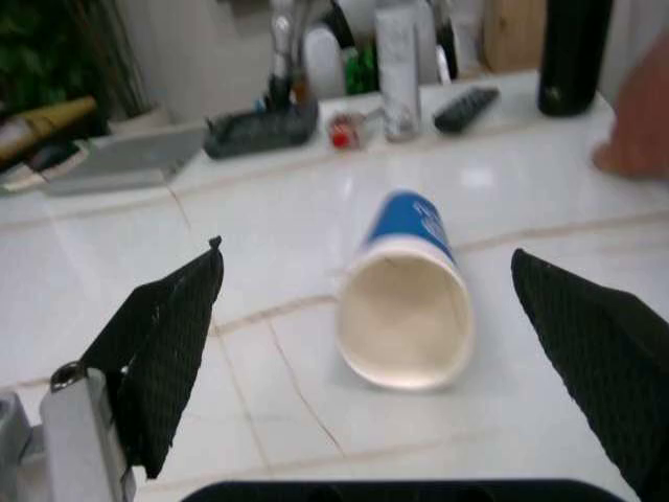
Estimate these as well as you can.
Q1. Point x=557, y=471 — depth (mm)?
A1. 205 mm.

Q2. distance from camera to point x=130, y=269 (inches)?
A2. 19.5 in.

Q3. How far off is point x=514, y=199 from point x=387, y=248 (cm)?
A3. 25.2 cm.

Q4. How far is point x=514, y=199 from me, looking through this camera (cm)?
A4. 41.2 cm.

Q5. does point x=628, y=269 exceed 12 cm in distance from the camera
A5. Yes.

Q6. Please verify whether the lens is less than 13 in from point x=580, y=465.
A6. Yes.

